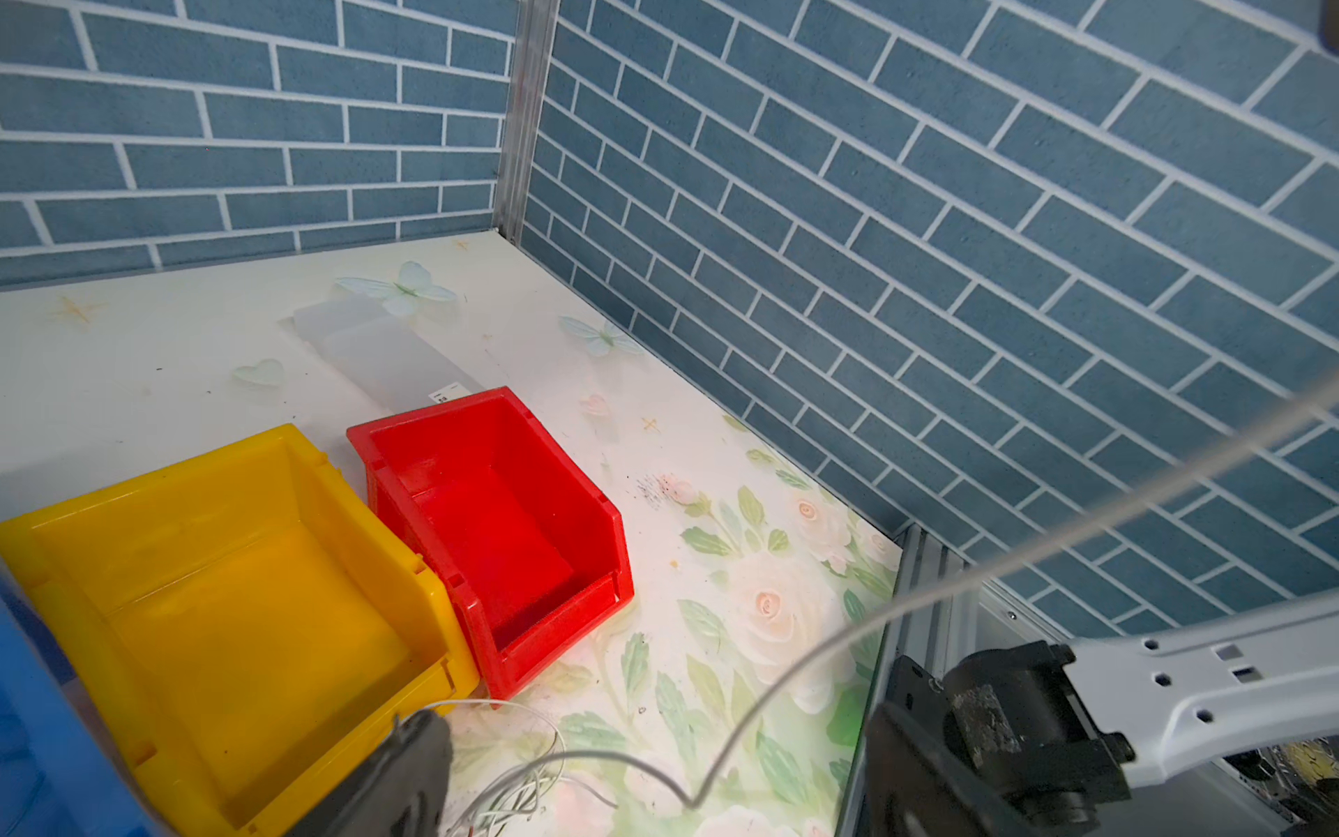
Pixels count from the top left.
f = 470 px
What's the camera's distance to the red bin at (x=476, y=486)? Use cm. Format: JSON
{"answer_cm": 38.8}
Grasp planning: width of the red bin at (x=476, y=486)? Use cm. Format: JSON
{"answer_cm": 11.5}
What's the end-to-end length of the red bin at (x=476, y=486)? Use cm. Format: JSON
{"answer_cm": 17.9}
